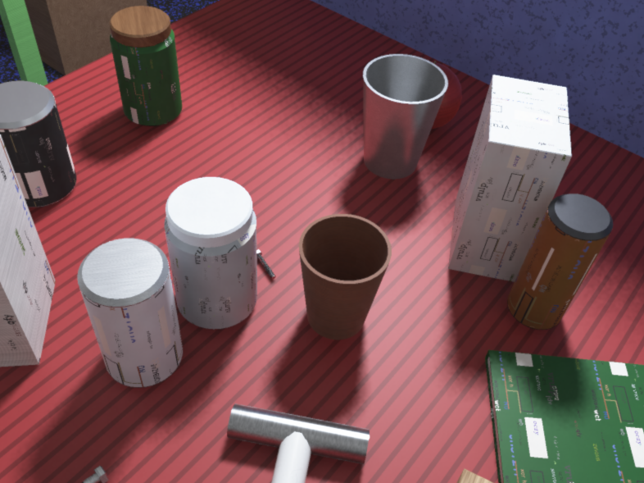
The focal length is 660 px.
<question>Camera-to-can at column 132, row 311 range?
a) 481 millimetres
b) 2011 millimetres
c) 4114 millimetres
d) 983 millimetres</question>
<answer>a</answer>
<question>Camera-to-jar at column 212, row 251 range?
a) 525 millimetres
b) 267 millimetres
c) 69 millimetres
d) 135 millimetres</question>
<answer>a</answer>
<question>Camera-to-box at column 510, row 176 range?
a) 275 millimetres
b) 572 millimetres</question>
<answer>b</answer>
<question>Camera-to-pixel column 403, row 239 range?
a) 1045 millimetres
b) 696 millimetres
c) 1568 millimetres</question>
<answer>b</answer>
